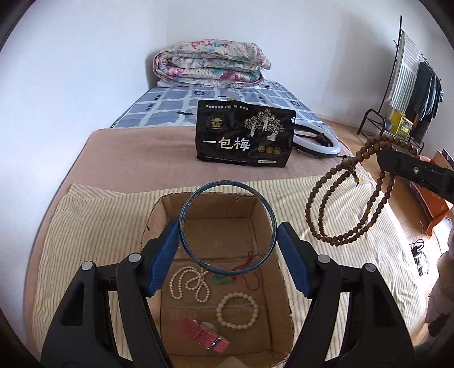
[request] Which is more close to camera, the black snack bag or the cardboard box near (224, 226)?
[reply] The cardboard box.
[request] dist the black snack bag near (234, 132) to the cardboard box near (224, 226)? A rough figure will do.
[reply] 22 cm.
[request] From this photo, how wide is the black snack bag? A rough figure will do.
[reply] 15 cm.
